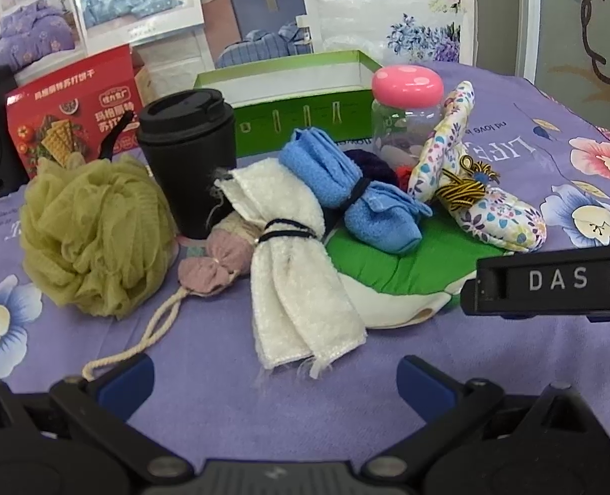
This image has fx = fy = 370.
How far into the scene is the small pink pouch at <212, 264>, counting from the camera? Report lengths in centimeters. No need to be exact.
That's 27 cm.
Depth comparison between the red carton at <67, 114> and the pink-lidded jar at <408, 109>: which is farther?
The red carton is deeper.
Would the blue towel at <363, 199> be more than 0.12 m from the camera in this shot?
yes
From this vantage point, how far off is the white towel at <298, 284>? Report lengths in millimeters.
Estimated at 226 mm.
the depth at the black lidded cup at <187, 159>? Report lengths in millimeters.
Maybe 281 mm.
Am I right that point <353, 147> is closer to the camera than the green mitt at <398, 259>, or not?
no
